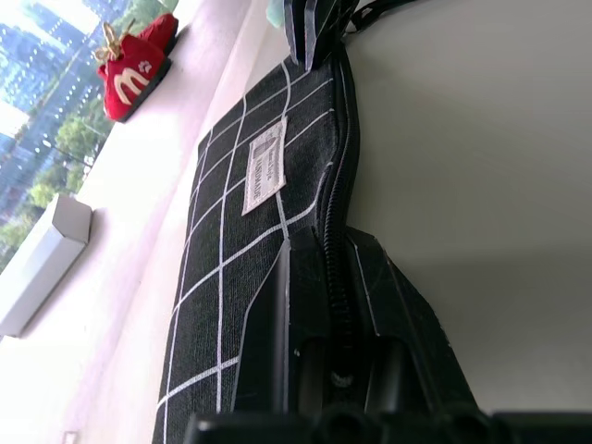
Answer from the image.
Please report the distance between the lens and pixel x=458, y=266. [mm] Estimated at 94 millimetres.
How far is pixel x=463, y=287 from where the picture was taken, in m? About 0.091 metres from the camera.
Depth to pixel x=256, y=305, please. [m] About 0.069 metres.
